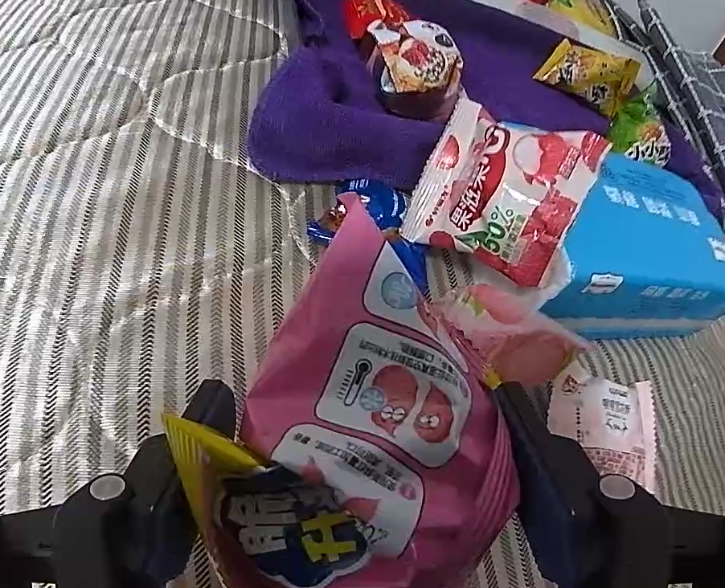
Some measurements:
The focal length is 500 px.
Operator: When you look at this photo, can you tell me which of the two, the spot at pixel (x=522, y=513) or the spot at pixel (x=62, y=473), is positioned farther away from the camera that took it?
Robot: The spot at pixel (x=62, y=473)
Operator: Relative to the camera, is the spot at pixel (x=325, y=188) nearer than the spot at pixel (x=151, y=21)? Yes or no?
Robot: Yes
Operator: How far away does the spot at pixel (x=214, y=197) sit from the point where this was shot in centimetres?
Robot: Approx. 20.3 cm
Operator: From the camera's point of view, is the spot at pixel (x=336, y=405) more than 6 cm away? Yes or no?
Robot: Yes
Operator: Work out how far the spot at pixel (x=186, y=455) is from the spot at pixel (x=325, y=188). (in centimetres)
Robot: Approx. 16.8 cm
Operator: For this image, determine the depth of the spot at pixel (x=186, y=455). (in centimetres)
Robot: Approx. 7.7 cm
